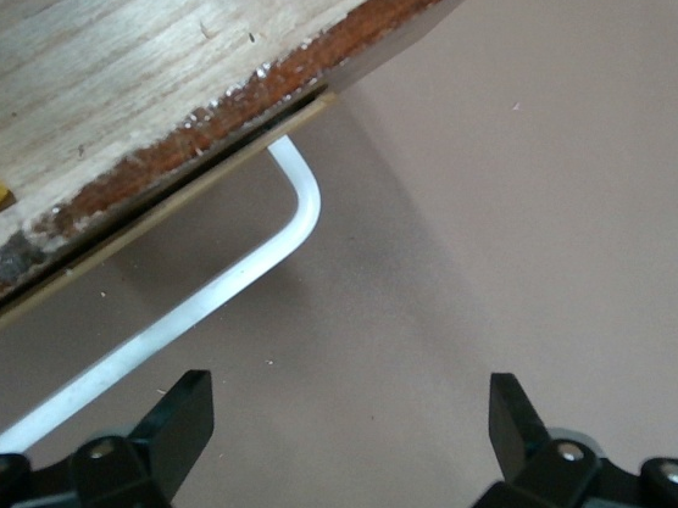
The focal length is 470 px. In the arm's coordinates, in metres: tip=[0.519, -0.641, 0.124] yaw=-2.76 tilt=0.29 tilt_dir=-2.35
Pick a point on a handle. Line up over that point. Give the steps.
Handle: pixel (228, 284)
Going straight down, the gripper lands at: (305, 329)
Offset right in the image ≈ -0.039 m
Offset up in the image ≈ 0.043 m
Image right, in the arm's axes = (cos(yaw), sin(yaw)) = (cos(-2.76), sin(-2.76)) = (-0.928, -0.372)
Image up, in the arm's axes = (-sin(yaw), cos(yaw)) = (0.372, -0.928)
Move = offset right · image right + offset up · image up = -0.039 · (-0.928, -0.372) + 0.043 · (0.372, -0.928) = (0.052, -0.025) m
Target = tip + move = (0.519, -0.641) + (0.052, -0.025) = (0.571, -0.666) m
Length of the move = √(0.052² + (-0.025)²) = 0.058 m
Lined up to begin with (within 0.02 m)? 0.058 ≥ 0.02, so no
